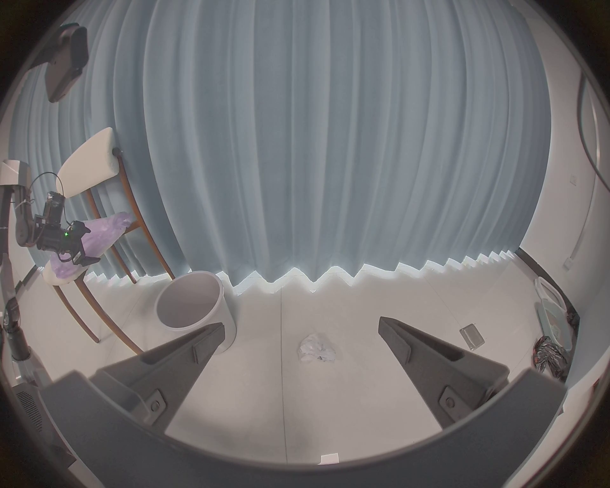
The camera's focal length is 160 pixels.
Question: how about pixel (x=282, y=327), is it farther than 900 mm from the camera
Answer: no

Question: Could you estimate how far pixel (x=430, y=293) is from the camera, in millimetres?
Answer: ~694 mm

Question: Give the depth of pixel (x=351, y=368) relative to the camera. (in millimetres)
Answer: ~457 mm

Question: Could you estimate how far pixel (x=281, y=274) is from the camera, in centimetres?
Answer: ~75.9 cm

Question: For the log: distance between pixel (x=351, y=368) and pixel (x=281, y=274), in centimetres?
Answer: ~48.2 cm

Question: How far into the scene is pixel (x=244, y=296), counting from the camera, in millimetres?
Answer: ~709 mm

